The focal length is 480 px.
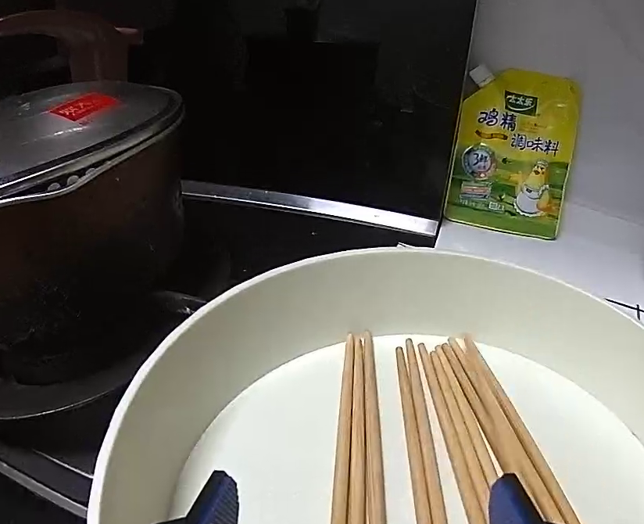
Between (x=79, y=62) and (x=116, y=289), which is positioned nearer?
(x=116, y=289)

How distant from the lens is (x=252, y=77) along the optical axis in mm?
463

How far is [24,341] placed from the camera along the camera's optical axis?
22.1 cm

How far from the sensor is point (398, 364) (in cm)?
26.8

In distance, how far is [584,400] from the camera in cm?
25.0

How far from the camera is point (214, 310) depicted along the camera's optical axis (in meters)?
0.22

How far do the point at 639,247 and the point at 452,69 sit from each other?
29.7cm

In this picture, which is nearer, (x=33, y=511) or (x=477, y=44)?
(x=33, y=511)

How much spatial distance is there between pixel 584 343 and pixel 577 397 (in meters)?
0.03

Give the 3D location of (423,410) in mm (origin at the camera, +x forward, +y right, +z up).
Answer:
(240, 53, -77)

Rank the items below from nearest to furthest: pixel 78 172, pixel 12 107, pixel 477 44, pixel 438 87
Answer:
pixel 78 172 → pixel 12 107 → pixel 438 87 → pixel 477 44

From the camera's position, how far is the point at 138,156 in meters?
0.22

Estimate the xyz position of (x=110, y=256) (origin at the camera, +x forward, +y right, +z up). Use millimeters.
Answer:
(232, -109, 6)

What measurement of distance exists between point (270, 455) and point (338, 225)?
0.989ft

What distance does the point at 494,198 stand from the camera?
1.567ft

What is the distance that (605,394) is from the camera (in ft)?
0.80

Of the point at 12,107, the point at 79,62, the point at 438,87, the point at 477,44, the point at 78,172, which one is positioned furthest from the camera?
the point at 477,44

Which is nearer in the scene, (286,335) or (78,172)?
(78,172)

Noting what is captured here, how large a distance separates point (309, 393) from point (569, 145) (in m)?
0.39

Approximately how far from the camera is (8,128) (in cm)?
20.1

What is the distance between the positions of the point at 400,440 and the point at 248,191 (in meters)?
0.36

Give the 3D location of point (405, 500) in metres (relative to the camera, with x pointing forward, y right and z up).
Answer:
(0.197, 0.037, -0.108)

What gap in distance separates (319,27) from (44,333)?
350mm
